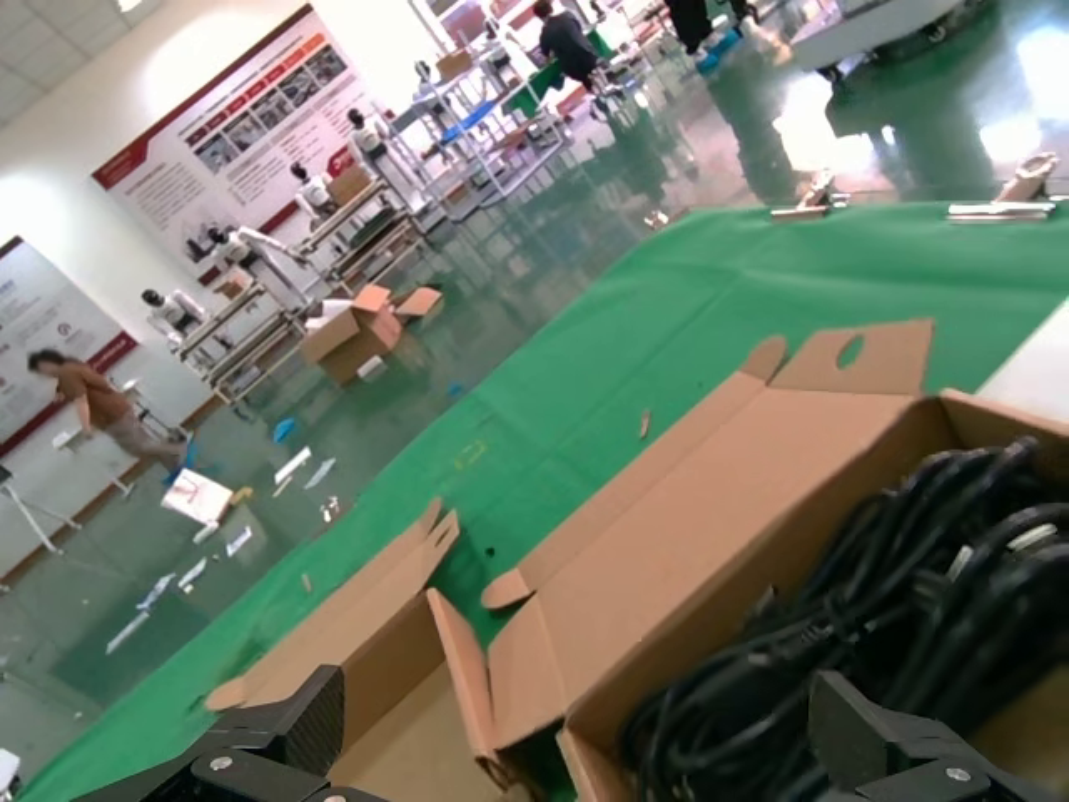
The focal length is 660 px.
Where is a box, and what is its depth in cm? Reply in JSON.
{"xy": [637, 588], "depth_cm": 36.9}
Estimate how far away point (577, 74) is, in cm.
632.4
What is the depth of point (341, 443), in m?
3.78
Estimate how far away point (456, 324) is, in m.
4.24
